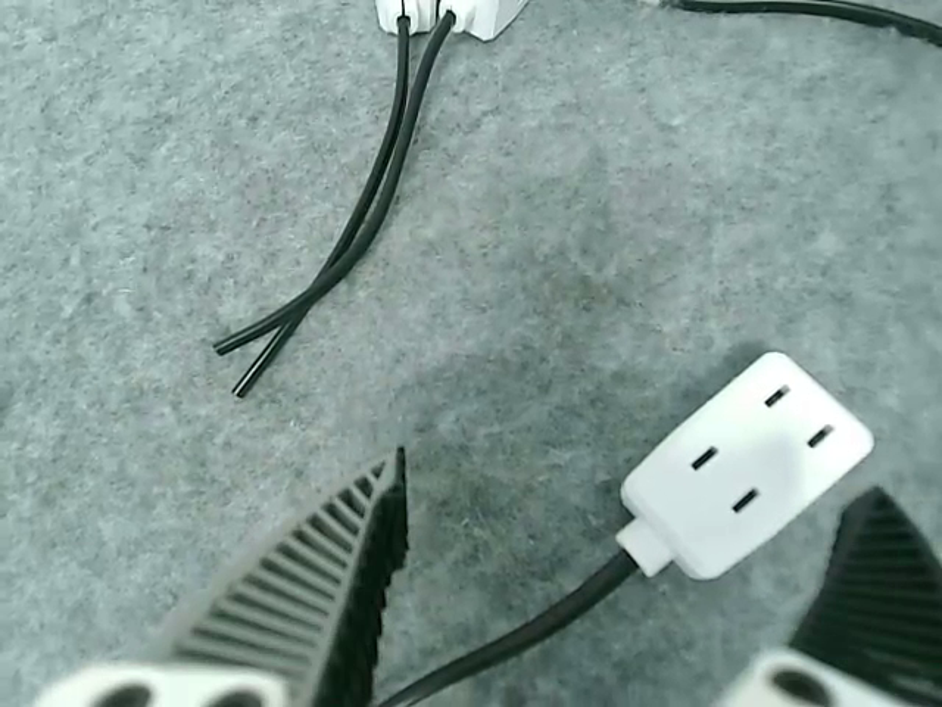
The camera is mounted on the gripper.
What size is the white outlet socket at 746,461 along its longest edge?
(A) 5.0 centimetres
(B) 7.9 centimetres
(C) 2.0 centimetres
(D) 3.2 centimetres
A
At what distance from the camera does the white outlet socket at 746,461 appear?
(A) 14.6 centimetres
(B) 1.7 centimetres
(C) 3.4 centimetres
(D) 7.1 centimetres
A
